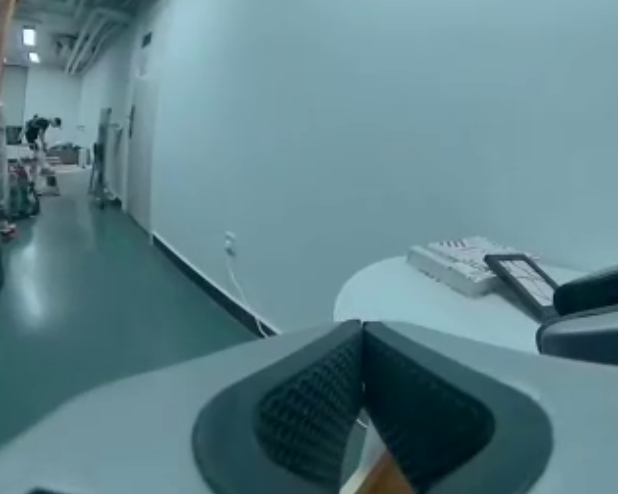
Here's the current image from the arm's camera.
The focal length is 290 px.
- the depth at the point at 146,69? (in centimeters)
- About 228.9 cm from the camera.
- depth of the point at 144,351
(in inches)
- Its depth is about 51.5 in.
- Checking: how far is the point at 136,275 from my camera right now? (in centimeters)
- Roughly 192.1 cm.
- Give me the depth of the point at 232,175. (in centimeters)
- Its depth is about 144.9 cm.
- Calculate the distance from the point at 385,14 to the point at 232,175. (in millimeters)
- Somewhere around 1020 mm.
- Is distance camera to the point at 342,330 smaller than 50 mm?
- nope
